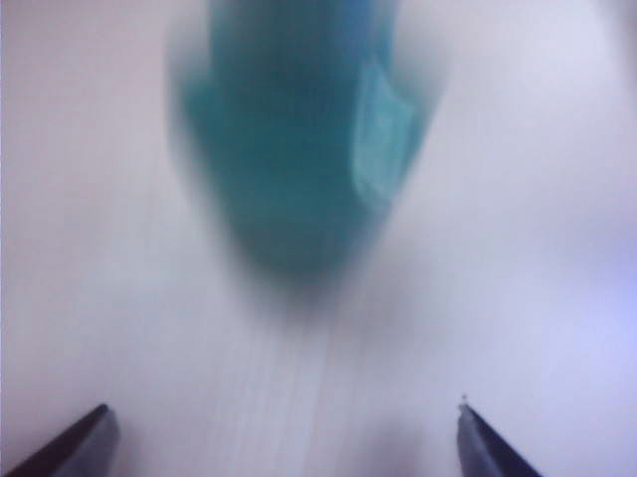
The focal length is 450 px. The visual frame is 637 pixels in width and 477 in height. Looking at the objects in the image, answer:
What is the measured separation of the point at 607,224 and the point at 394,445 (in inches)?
4.10

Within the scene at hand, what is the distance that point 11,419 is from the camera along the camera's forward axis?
0.11 metres

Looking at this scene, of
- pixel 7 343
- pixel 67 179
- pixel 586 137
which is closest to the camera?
pixel 7 343

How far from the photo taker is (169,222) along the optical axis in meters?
0.14

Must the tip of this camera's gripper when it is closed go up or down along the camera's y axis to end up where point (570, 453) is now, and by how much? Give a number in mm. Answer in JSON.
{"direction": "down", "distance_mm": 19}

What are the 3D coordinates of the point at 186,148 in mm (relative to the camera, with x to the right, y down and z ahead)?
(-47, -31, 151)

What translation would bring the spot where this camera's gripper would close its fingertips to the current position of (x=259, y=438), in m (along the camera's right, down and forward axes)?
(-0.008, 0.012, 0.020)

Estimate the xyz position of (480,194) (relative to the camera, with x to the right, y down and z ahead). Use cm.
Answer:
(5.2, -1.6, 15.4)

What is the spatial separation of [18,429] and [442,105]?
16.5 centimetres

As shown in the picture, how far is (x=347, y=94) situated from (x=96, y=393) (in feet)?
0.41

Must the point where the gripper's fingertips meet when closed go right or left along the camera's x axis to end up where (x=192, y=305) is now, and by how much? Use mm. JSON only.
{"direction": "left", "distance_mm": 29}

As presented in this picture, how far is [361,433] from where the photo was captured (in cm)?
11.7

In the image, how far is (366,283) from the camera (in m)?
0.14

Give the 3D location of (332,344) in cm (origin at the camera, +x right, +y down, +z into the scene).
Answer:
(0.2, 2.9, 12.7)

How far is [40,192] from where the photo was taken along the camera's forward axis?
14.0 centimetres

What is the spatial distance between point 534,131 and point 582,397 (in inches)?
3.74

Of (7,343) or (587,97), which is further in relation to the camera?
(587,97)

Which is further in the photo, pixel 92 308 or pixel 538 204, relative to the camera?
pixel 538 204

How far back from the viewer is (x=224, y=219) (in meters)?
0.14

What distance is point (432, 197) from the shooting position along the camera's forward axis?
15.2cm

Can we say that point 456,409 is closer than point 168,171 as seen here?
Yes

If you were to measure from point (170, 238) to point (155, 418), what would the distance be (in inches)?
2.02

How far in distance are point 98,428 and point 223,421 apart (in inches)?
1.36

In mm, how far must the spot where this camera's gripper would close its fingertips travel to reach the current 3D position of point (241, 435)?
26

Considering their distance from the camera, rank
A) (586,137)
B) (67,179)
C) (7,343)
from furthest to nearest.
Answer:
(586,137) > (67,179) > (7,343)

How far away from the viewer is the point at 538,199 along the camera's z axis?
0.16m

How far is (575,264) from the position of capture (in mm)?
146
